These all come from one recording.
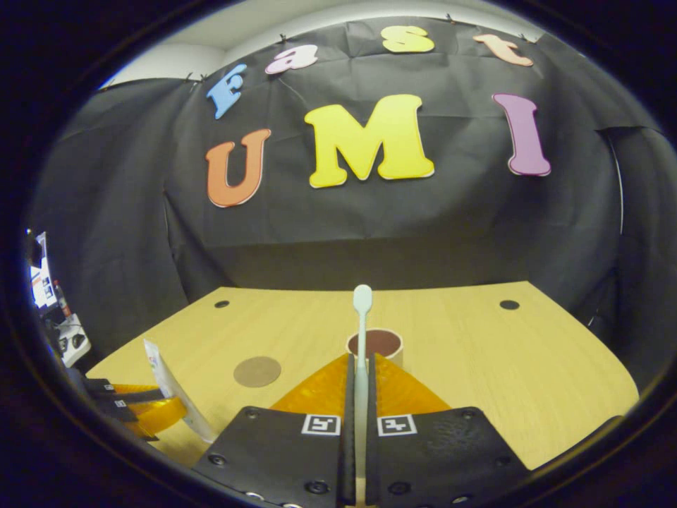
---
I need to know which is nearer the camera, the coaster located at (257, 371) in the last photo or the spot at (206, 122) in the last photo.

It looks like the coaster located at (257, 371) in the last photo is nearer.

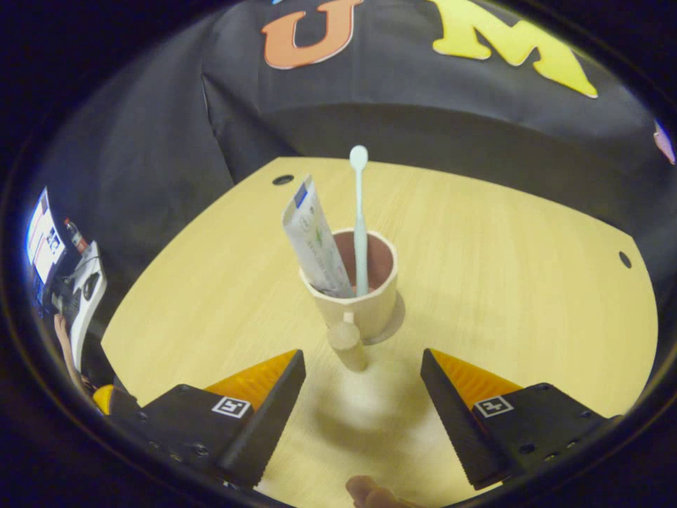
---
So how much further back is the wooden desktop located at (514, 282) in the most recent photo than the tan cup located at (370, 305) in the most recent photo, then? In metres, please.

Close to 0.073 m.

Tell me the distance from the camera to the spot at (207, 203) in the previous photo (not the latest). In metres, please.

0.747 m, roughly.

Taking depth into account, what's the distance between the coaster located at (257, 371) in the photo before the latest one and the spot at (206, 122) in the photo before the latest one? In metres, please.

1.054 m or so.

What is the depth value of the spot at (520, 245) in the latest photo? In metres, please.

It's 0.269 m away.

